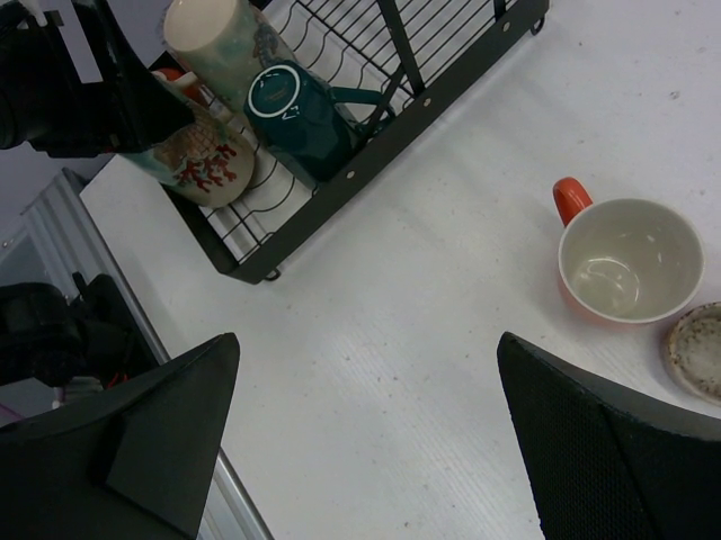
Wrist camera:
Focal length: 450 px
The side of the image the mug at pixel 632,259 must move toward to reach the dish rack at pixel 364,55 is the left.
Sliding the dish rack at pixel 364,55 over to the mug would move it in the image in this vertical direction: down.
